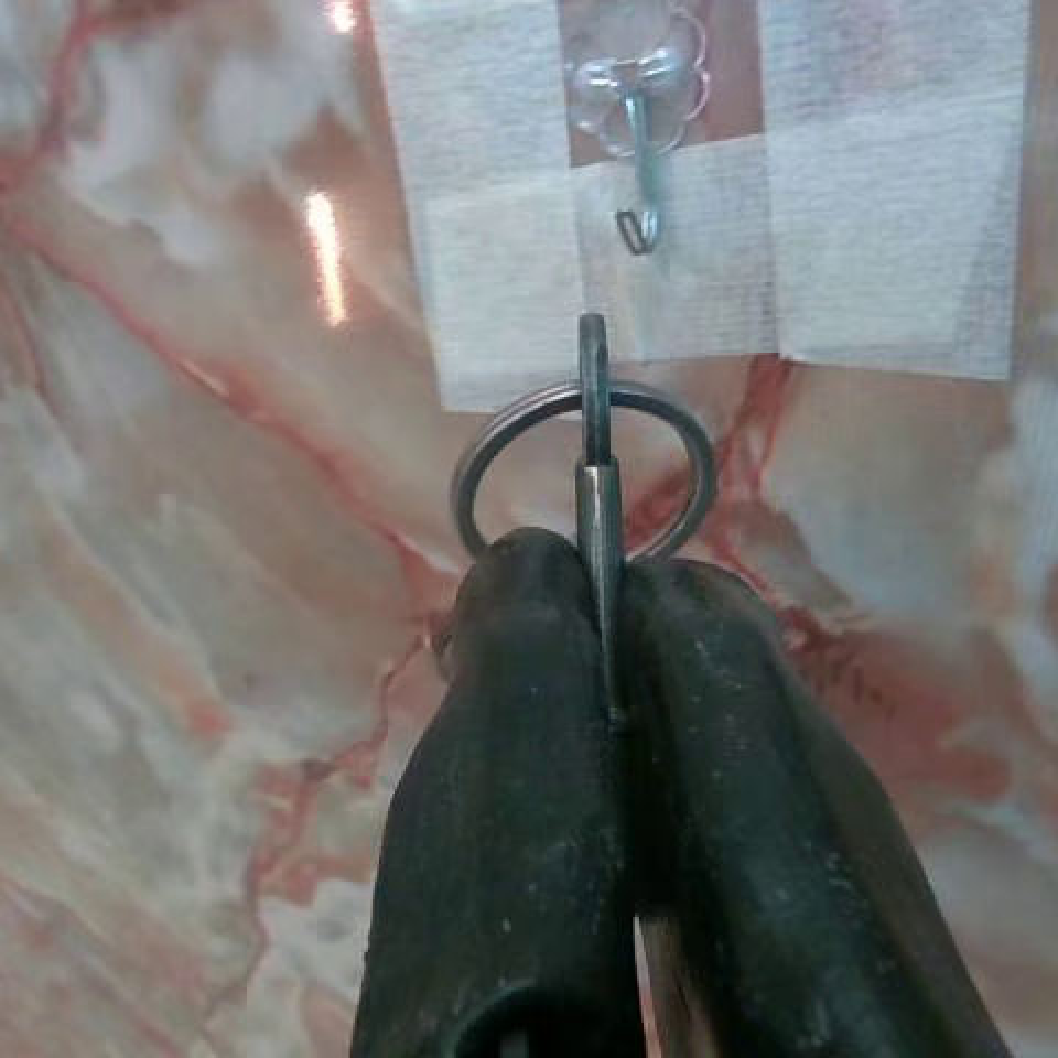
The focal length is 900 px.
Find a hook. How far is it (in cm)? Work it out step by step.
Location: (640, 232)
Endpoints: (638, 91), (638, 254)
Span in the image = 254 - 91 = 163 px
Actual span ~ 2.5 cm
Distance from the camera = focal length * actual span / span in the image = 900 * 2.5 / 163 = 13.8 cm
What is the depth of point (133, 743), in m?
0.311
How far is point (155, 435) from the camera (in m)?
0.228
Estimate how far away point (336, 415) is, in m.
0.198
